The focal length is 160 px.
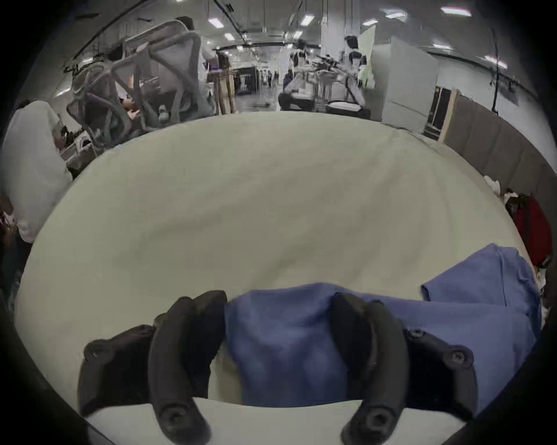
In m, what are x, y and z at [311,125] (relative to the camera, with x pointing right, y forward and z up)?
(0.094, 0.425, 0.287)

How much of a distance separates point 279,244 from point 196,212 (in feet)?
0.338

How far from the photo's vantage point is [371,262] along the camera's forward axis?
0.428 ft

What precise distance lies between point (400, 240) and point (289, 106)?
3.382 m

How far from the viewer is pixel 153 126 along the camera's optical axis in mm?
693

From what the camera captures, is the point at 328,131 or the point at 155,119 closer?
the point at 328,131

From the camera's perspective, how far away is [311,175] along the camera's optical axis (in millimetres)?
227

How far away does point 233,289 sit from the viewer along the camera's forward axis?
0.381ft

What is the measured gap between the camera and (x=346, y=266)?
0.130 metres

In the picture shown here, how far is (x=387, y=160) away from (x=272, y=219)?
28.9 cm

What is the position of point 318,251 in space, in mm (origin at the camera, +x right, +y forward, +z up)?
(35, 141, -25)

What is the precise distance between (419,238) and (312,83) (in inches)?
144.20

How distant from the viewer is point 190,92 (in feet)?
2.107

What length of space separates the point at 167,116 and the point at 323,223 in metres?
1.032

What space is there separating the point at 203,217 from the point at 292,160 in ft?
0.550

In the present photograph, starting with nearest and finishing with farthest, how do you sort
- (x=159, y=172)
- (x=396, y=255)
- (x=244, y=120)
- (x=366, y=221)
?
(x=396, y=255) → (x=366, y=221) → (x=159, y=172) → (x=244, y=120)

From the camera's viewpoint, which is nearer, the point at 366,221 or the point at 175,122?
the point at 366,221

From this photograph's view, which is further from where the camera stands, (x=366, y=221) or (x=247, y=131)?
(x=247, y=131)

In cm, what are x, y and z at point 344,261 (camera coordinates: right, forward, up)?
(5.6, 13.3, -3.3)

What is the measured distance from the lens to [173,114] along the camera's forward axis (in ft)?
2.220

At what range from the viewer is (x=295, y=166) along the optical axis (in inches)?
9.60

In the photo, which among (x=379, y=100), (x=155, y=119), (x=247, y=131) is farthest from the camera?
(x=379, y=100)

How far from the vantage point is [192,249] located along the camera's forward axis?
5.53 inches
